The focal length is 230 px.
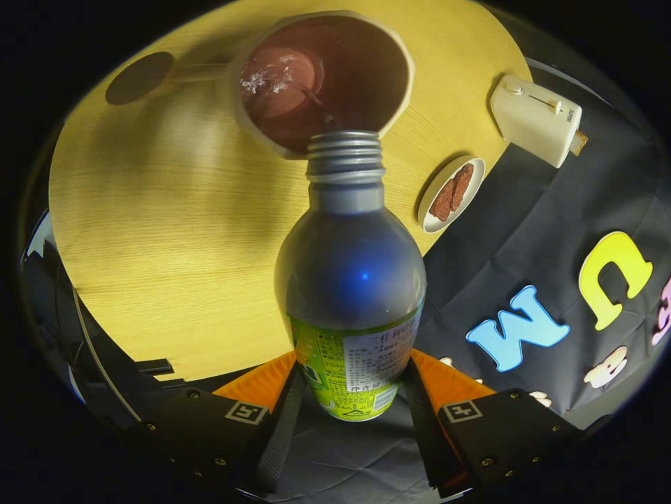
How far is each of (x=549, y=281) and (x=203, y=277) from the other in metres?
0.925

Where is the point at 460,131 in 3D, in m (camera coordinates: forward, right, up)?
(0.312, 0.215, 0.252)

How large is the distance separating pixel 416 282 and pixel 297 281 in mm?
44

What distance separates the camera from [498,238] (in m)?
0.626

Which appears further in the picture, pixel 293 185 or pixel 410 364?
pixel 293 185

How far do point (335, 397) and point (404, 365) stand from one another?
0.147 ft

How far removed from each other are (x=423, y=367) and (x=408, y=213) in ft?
1.171

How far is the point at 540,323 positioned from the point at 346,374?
2.860ft

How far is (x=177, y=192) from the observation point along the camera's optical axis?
0.564ft

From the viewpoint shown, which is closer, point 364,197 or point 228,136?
point 364,197

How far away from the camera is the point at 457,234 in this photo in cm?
71.8

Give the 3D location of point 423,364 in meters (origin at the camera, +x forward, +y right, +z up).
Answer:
(0.110, 0.049, -0.074)

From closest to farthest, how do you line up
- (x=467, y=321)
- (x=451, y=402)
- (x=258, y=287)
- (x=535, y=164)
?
(x=451, y=402)
(x=258, y=287)
(x=535, y=164)
(x=467, y=321)

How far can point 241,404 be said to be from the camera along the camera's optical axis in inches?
2.73

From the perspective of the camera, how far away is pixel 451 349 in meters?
0.757

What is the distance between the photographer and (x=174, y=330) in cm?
27.7

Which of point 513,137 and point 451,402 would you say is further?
point 513,137

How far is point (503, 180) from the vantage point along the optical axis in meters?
0.583

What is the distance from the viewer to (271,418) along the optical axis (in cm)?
6.7

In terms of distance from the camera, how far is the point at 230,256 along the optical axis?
262 mm

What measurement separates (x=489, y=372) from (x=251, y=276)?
0.964 metres

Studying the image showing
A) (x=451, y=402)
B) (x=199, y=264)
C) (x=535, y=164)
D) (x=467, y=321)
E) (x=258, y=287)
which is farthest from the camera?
(x=467, y=321)

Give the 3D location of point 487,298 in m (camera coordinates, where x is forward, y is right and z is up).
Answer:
(0.667, 0.535, -0.186)
